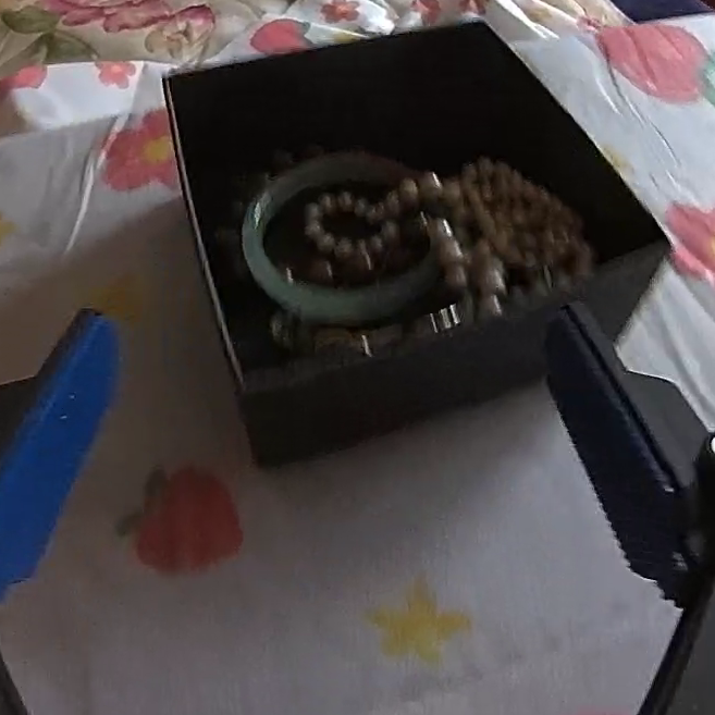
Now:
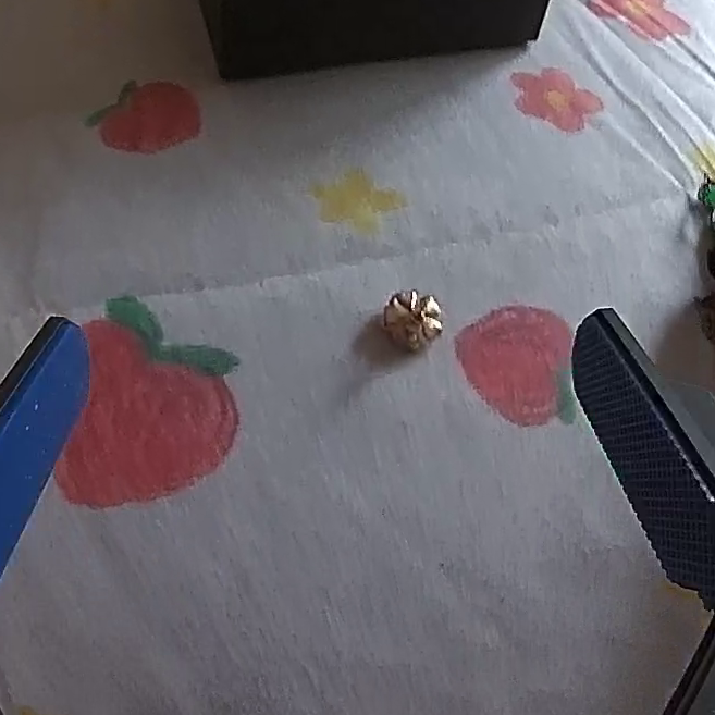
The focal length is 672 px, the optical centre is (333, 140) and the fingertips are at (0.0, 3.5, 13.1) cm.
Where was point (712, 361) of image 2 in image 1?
out of view
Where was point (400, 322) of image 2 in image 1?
out of view
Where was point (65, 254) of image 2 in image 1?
[121, 696]
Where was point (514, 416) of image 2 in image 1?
out of view
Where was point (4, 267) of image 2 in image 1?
[61, 708]
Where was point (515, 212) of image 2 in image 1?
[586, 612]
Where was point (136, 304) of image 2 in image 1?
out of view
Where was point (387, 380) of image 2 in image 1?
out of view
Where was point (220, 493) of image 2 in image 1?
out of view
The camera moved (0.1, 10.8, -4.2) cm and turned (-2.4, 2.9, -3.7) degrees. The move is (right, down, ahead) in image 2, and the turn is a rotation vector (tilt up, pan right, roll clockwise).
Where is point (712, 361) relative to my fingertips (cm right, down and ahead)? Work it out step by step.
In image 1: out of view, so can't triangulate
Depth: about 15.8 cm
Right of the camera: about 10.5 cm
Down from the camera: about 6.2 cm
From the fingertips = (right, down, depth) - fingertips = (10.5, 6.2, 15.8) - (0.0, 3.5, 13.1) = (10.5, 2.7, 2.7) cm
Between the fingers? no
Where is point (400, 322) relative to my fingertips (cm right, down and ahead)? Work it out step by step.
In image 1: out of view, so can't triangulate
Depth: about 16.1 cm
Right of the camera: about 1.7 cm
Down from the camera: about 4.5 cm
From the fingertips = (right, down, depth) - fingertips = (1.7, 4.5, 16.1) - (0.0, 3.5, 13.1) = (1.7, 1.0, 3.0) cm
Between the fingers? no
